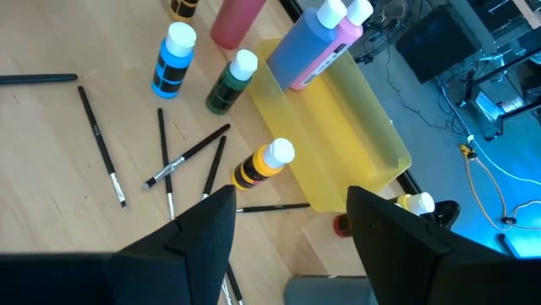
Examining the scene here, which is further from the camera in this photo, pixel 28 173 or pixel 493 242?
pixel 493 242

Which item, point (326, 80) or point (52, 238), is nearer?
point (52, 238)

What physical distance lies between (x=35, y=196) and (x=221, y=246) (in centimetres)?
25.4

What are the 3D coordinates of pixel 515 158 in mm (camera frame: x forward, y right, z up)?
(2993, 2705, -84)

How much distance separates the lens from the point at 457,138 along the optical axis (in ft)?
8.251

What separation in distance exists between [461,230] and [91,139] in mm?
2470

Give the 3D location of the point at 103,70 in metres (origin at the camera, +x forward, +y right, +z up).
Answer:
(0.316, -0.192, 0.092)

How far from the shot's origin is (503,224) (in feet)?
7.710

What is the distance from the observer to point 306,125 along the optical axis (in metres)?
0.445

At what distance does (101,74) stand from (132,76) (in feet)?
0.104

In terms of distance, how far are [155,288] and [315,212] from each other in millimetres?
362

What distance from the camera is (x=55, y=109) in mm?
278

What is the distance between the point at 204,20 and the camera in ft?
1.380

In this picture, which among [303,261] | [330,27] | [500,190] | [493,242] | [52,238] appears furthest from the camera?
[500,190]

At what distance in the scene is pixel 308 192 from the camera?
384 millimetres

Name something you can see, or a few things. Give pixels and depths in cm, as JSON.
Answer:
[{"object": "yellow tray", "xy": [355, 135], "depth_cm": 49.4}]

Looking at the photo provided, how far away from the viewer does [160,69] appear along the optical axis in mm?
299

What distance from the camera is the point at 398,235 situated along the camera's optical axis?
0.234 ft
